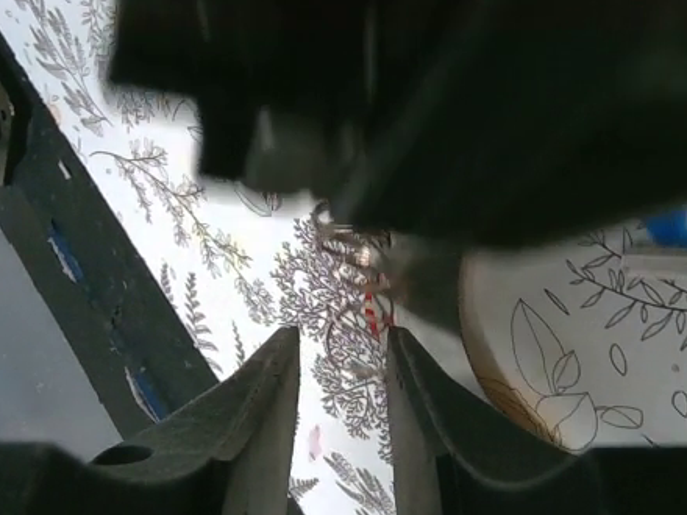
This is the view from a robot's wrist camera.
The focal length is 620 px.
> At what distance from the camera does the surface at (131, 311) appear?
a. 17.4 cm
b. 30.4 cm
b
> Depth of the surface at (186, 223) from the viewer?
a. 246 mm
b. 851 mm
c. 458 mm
a
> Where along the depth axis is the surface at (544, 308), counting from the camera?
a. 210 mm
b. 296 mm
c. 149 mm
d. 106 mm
c
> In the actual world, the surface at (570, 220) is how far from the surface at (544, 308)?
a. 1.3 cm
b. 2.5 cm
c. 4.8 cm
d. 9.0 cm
d
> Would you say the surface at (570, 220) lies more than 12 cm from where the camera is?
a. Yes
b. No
b
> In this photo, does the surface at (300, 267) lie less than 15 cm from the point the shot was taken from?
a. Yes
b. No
b
